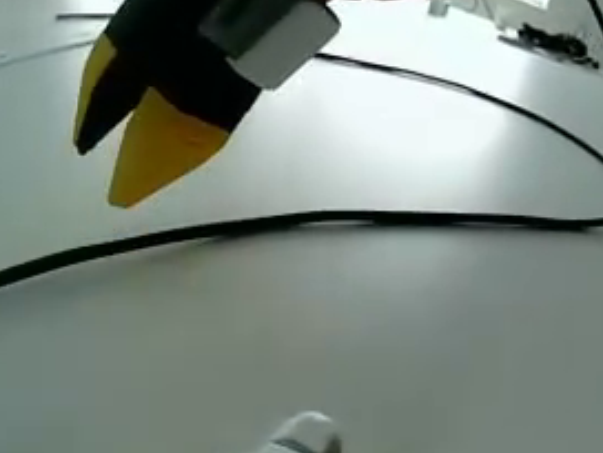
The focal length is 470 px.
The depth at the surface at (182, 423) is 5.3 in.
The real-world distance between the surface at (546, 183) and the surface at (9, 76) is approximately 19.1 in.
From the viewpoint of this photo, the surface at (258, 340) is 6.7 in away.
The surface at (404, 76) and the surface at (258, 340) sit about 17.3 in from each other.
Of the surface at (38, 236) and the surface at (9, 76), the one sitting further away is the surface at (9, 76).
The picture puts the surface at (546, 183) at a depth of 13.8 in.
The distance from the camera to the surface at (404, 76) is 20.7 in.
The camera sees the surface at (464, 41) at a depth of 36.2 in.
